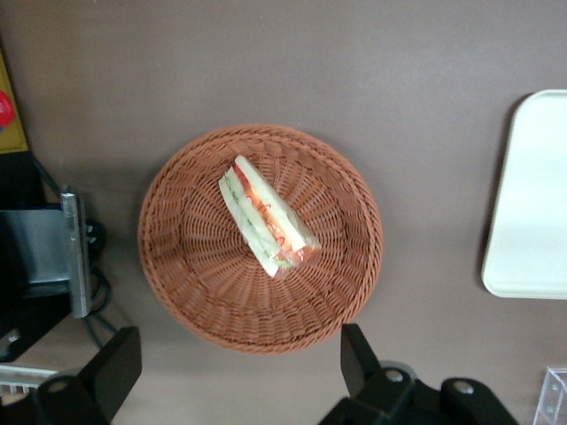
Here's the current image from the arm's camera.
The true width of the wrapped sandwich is 55 mm.
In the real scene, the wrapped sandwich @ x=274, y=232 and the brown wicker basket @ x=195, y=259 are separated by 171 mm, point to point.
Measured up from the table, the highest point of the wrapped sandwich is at 133 mm.
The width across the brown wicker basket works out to 288 mm.
